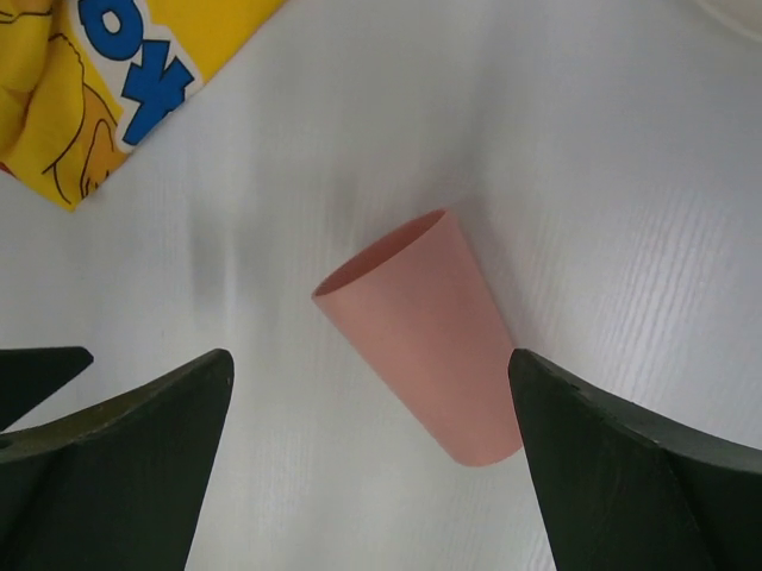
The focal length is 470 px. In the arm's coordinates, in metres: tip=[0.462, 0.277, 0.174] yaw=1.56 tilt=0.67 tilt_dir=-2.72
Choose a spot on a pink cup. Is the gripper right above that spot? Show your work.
Pink cup: at (411, 302)
Spot straight below the gripper: (420, 293)
Offset right in the picture ≈ -0.004 m
Offset up in the picture ≈ -0.004 m
Picture right, in the arm's axes = (cos(yaw), sin(yaw)) = (cos(1.56), sin(1.56)) = (0.011, 1.000)
Picture up, in the arm's axes = (-sin(yaw), cos(yaw)) = (-1.000, 0.011)
Move = offset right · picture right + offset up · picture up = -0.004 · (0.011, 1.000) + (-0.004) · (-1.000, 0.011) = (0.004, -0.004) m
New position = tip + move = (0.462, 0.277) + (0.004, -0.004) = (0.466, 0.273) m
Distance to move = √(0.004² + (-0.004)²) = 0.006 m
Lined up (within 0.02 m)? 0.006 < 0.02, so yes
